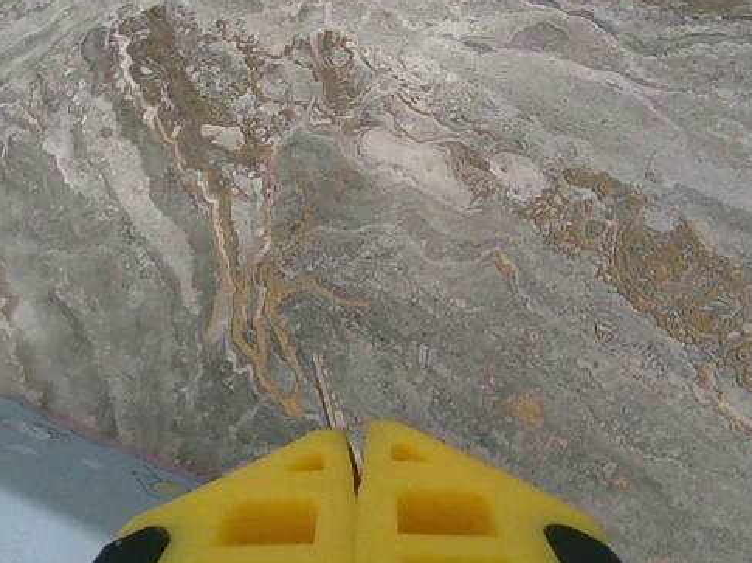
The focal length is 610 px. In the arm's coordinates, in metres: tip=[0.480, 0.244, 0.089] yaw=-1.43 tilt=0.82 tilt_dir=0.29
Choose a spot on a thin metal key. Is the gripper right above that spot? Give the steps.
Thin metal key: pixel (327, 402)
Going straight down, the gripper lands at: (398, 460)
Gap right in the image ≈ -0.018 m
Gap up in the image ≈ 0.015 m
Image right, in the arm's axes = (cos(yaw), sin(yaw)) = (cos(-1.43), sin(-1.43)) = (0.140, -0.990)
Image up, in the arm's axes = (-sin(yaw), cos(yaw)) = (0.990, 0.140)
Move = gap right × image right + gap up × image up = -0.018 × (0.140, -0.990) + 0.015 × (0.990, 0.140) = (0.012, 0.020) m
Target = tip + move = (0.480, 0.244) + (0.012, 0.020) = (0.492, 0.264) m
Length of the move = √(0.012² + 0.020²) = 0.023 m
Lined up (within 0.02 m)? 0.023 ≥ 0.02, so no
